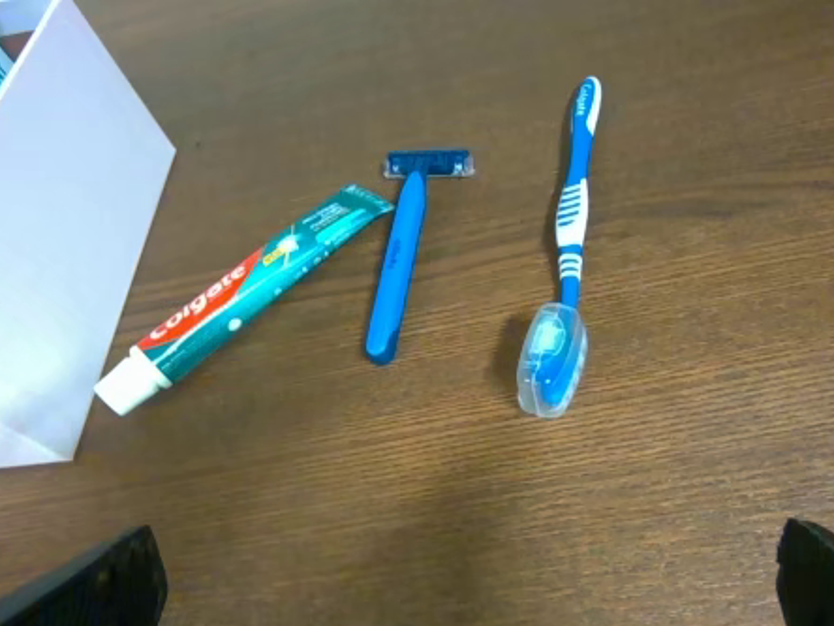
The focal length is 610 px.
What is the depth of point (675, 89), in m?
0.30
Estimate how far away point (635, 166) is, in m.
0.28
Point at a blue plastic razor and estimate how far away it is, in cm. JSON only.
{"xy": [412, 166], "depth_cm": 29.5}
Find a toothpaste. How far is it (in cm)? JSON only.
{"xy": [211, 318], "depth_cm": 24.8}
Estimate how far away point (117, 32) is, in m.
0.45
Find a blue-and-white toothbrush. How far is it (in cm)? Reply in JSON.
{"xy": [549, 363], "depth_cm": 20.6}
